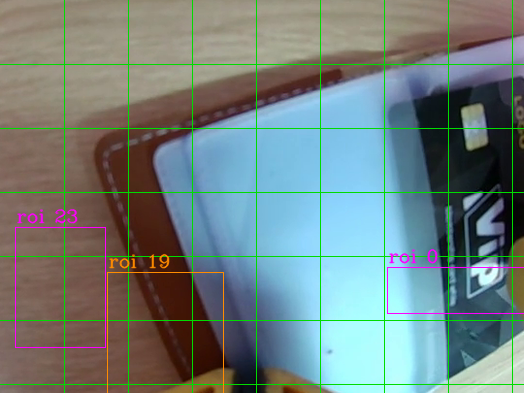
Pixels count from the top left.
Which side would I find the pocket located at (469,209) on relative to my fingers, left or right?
right
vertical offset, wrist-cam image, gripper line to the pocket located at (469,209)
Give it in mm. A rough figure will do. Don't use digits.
up thirty-four millimetres
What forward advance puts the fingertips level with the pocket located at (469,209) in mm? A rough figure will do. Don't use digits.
twenty-four millimetres
